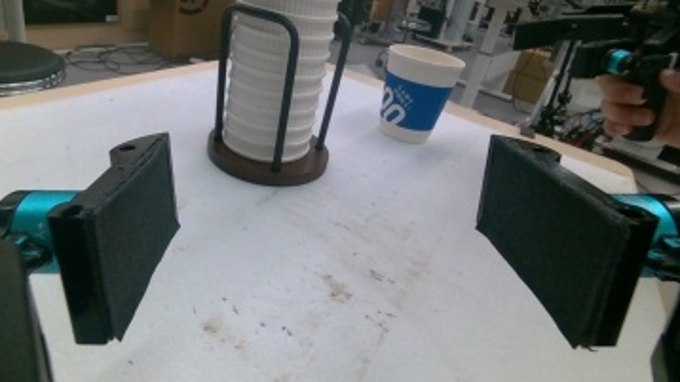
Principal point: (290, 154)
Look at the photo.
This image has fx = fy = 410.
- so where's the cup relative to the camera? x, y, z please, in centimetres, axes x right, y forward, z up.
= (13.1, 40.9, 8.2)
